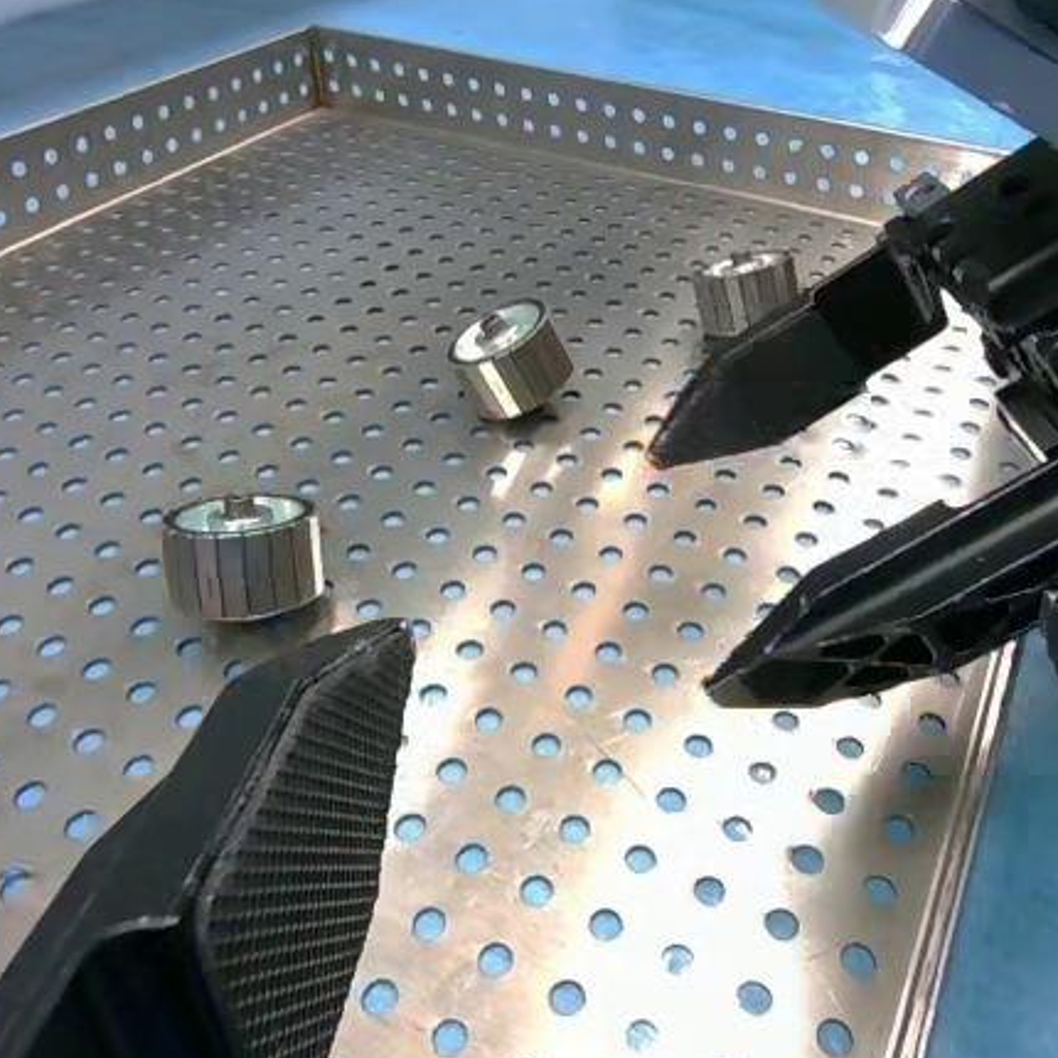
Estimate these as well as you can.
I'm about to grab the rollers @ [244, 559]. How wide is it? Give it in mm. Use a full sentence.
Answer:
Measured across, the rollers @ [244, 559] comes to 36 mm.
